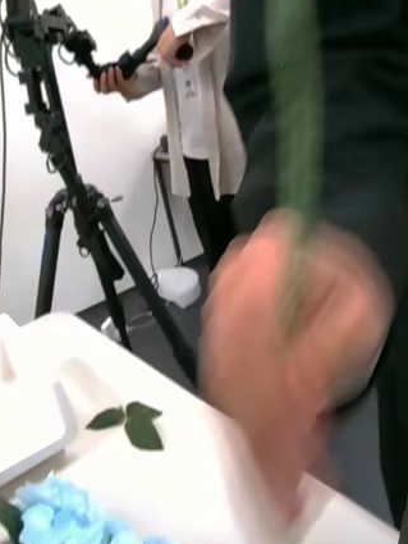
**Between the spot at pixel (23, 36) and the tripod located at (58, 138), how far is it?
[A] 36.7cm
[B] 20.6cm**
[B]

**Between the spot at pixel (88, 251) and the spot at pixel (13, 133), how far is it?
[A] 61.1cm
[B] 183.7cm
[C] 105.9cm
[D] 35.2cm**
[C]

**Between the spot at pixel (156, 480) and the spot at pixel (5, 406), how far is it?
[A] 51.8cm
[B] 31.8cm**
[B]

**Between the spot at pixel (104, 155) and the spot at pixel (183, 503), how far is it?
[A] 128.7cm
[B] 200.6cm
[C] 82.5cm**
[B]

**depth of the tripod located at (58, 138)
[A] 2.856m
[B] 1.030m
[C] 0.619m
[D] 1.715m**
[B]

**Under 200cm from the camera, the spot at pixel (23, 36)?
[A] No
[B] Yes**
[B]

